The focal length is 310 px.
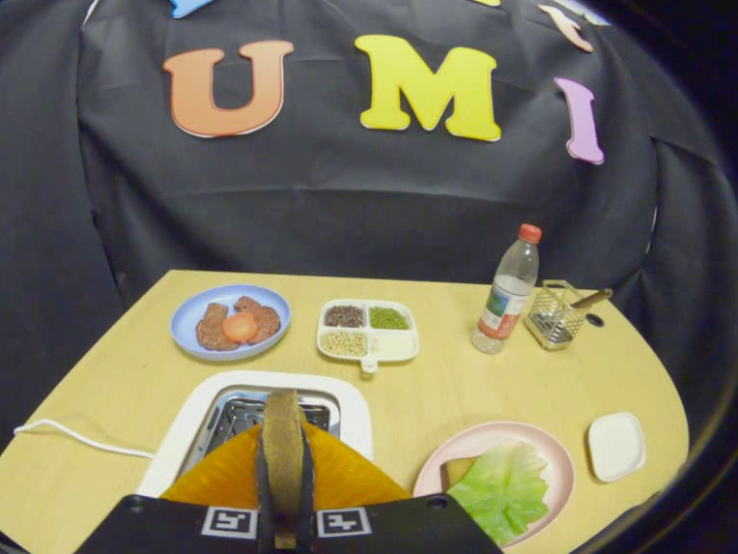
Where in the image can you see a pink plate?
(551,449)

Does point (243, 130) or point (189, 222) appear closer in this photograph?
point (243, 130)

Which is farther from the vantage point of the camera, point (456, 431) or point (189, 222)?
point (189, 222)

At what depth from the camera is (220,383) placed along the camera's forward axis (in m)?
0.178

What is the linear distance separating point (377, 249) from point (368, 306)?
26.2 cm

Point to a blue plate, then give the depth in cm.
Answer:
(193, 308), 48.1 cm

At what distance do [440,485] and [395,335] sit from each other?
0.283 m

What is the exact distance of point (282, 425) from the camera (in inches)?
4.28

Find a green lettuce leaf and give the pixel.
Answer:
[502, 492]

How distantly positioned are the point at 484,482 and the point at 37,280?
2.978 feet

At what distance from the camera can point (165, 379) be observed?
1.099 ft

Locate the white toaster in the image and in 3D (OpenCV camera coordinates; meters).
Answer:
(188, 434), at (-0.098, 0.105, 0.135)

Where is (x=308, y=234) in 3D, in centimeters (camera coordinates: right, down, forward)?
(-14.2, -11.8, 73.4)

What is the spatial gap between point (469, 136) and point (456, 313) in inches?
19.31

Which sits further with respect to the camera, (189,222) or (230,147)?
(189,222)

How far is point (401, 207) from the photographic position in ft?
2.420

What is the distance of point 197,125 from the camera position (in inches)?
22.01

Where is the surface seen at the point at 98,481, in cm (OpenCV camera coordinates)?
(-26.5, 25.3, 15.5)

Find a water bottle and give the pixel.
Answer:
[507, 289]

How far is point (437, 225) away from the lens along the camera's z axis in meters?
0.768

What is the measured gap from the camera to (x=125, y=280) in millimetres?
683

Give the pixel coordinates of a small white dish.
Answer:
(615,446)

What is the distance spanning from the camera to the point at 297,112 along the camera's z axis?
23.56 inches
